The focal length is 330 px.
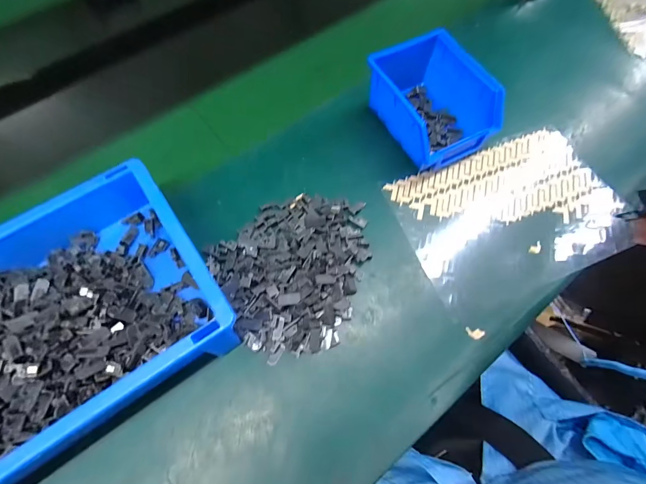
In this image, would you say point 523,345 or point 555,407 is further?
point 523,345

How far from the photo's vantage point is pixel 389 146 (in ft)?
1.341

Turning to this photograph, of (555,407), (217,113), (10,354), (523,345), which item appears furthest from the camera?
(523,345)

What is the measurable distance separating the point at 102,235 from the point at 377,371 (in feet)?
1.068

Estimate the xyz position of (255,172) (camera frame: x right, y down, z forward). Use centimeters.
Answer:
(-8.4, -8.6, 40.3)

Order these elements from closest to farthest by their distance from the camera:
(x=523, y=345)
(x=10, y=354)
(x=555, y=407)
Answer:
(x=10, y=354)
(x=555, y=407)
(x=523, y=345)

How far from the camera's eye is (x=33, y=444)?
223 mm

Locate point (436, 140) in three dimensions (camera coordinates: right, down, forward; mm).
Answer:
(138, -124, 396)

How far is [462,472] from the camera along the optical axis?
0.988 feet

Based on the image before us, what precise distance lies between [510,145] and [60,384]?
1.733 ft

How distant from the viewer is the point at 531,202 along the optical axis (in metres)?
0.382

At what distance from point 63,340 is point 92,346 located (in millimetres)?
29

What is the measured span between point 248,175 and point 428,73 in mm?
269

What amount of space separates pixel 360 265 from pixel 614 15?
0.553 meters

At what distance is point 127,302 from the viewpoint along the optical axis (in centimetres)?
30.5

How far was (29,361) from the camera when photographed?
26.1 centimetres

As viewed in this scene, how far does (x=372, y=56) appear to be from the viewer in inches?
14.47

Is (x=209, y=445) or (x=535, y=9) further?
(x=535, y=9)

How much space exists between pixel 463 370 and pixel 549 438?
0.106m

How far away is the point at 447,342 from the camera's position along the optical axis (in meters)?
0.324

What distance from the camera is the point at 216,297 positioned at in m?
0.271

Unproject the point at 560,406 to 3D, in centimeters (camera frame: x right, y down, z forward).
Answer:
(26.1, 18.1, 35.8)

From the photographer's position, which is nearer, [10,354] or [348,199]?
[10,354]
